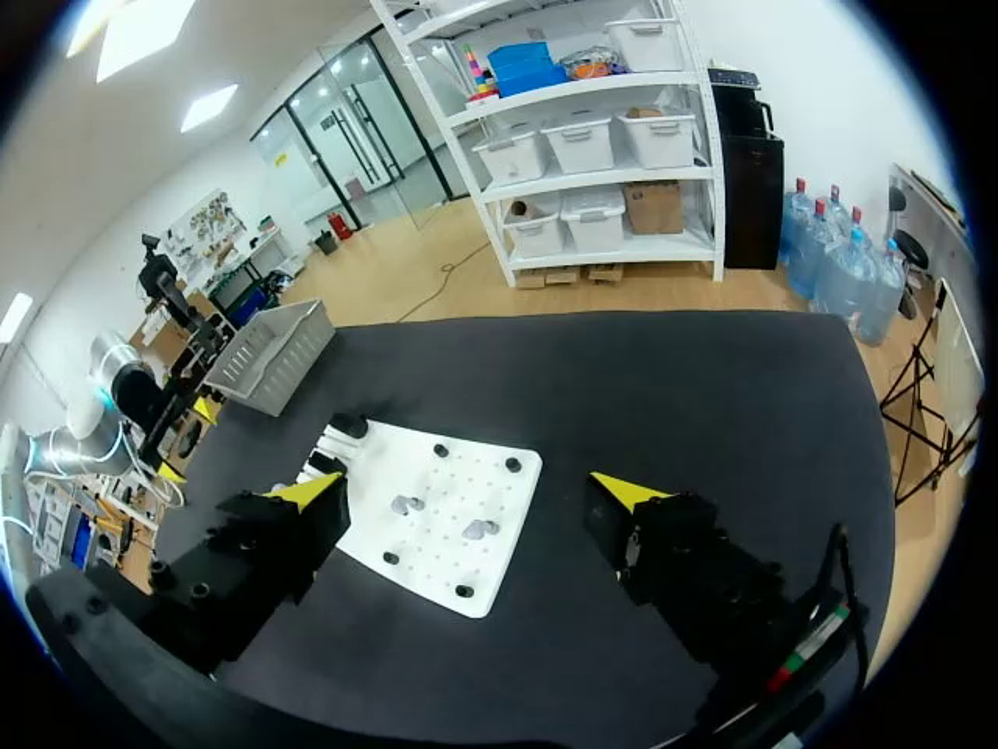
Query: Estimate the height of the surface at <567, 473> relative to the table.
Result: ~0.0 centimetres
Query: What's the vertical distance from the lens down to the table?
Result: ~27.2 centimetres
